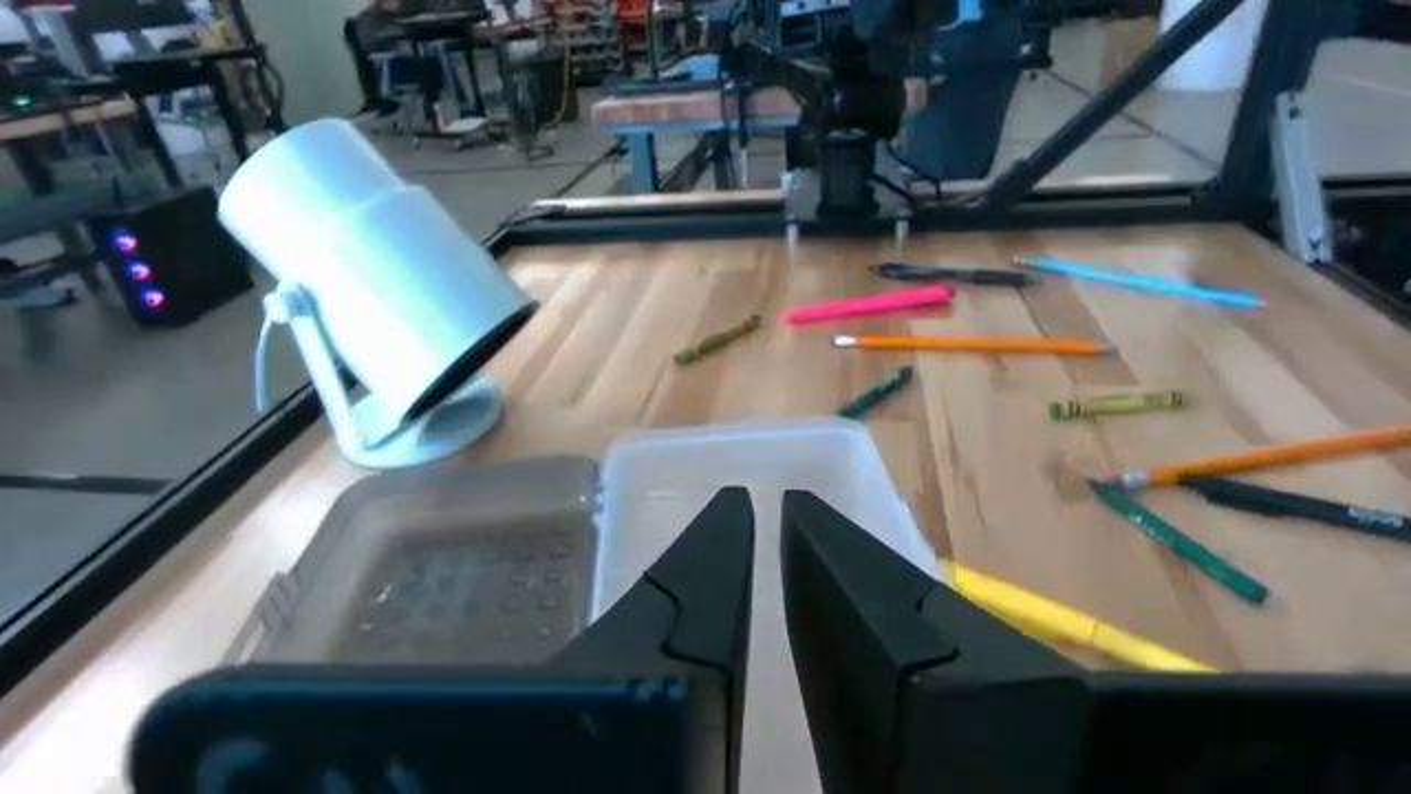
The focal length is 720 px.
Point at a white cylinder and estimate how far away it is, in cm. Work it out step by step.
Pixel: (349, 232)
Edge pixels: (318, 302), (436, 199)
Size in the image = sqrt((436 - 318)^2 + (302 - 199)^2) = 157 px
Actual size: about 8.6 cm
Depth = focal length * actual size / size in the image = 720 * 8.6 / 157 = 39.4 cm
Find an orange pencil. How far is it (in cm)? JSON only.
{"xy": [1213, 470], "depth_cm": 35.9}
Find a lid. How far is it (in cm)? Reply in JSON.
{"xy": [444, 576], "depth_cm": 34.3}
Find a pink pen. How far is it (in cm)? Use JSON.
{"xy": [929, 296], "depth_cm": 56.9}
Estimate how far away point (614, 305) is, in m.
0.624
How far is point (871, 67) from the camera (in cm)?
63.1
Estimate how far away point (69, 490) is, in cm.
218.6
